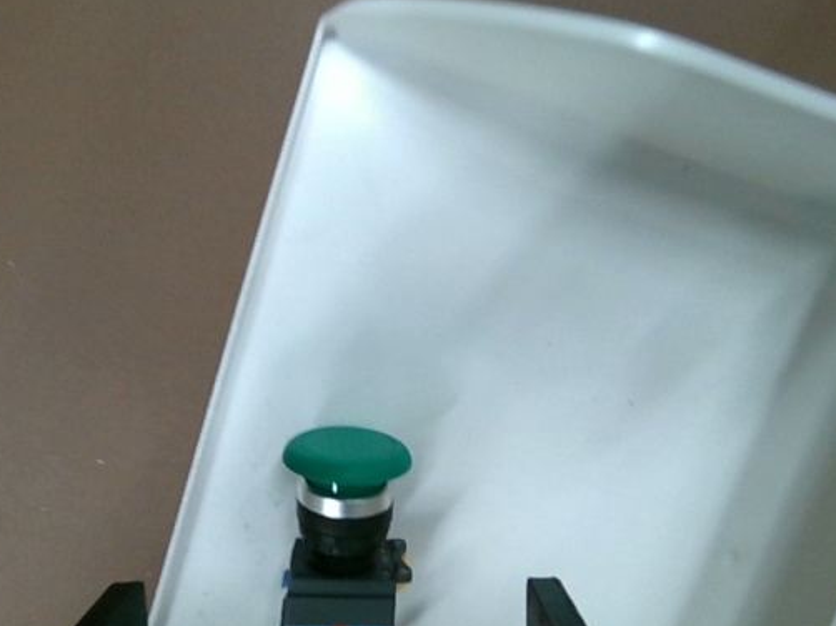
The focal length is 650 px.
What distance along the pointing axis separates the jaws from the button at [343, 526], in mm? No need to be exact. 23
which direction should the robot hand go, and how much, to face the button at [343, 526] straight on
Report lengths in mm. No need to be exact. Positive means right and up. (1, 8)
